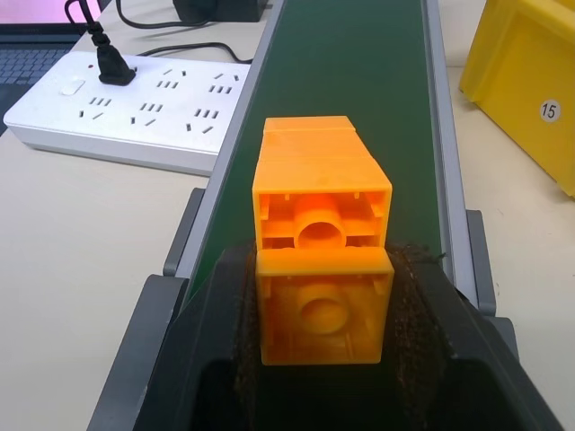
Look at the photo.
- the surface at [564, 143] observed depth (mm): 192
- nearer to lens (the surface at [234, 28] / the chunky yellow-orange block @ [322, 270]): chunky yellow-orange block @ [322, 270]
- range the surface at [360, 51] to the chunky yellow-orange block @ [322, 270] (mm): 149
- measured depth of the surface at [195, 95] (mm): 252
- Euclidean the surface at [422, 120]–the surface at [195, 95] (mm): 166
